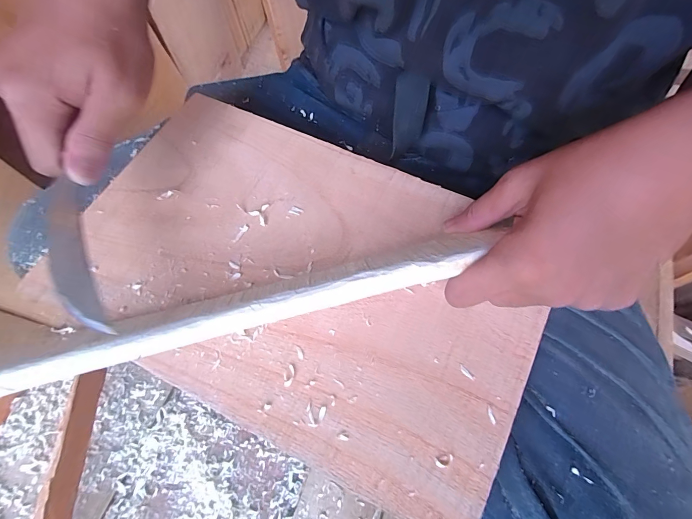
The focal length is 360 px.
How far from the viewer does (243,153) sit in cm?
29.9

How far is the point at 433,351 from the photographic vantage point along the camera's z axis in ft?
0.720

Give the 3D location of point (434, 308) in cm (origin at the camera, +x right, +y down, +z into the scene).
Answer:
(5.8, 3.2, 23.2)

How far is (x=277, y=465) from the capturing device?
0.390m

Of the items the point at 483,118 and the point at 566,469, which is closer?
the point at 566,469

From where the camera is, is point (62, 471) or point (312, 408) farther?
point (62, 471)

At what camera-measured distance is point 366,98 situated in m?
0.306

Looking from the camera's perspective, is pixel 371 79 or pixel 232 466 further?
pixel 232 466

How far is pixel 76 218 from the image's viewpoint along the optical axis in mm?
210

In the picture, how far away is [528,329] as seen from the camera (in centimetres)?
22.2

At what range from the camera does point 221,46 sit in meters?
0.587

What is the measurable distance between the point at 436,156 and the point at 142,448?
424 millimetres

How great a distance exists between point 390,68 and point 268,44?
0.475m

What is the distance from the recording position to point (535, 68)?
20.7cm

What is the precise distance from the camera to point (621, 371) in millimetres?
217

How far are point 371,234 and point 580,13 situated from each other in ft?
0.539

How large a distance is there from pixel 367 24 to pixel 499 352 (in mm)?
231

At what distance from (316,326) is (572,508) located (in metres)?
0.173

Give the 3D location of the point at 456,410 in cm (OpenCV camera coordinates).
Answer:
(6.5, 8.8, 20.3)

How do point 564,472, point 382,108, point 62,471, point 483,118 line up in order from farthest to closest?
point 62,471, point 382,108, point 483,118, point 564,472

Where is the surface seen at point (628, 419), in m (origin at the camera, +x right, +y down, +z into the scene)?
(0.165, 0.094, 0.199)

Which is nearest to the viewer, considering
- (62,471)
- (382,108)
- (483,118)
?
(483,118)

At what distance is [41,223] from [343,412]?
0.278 metres
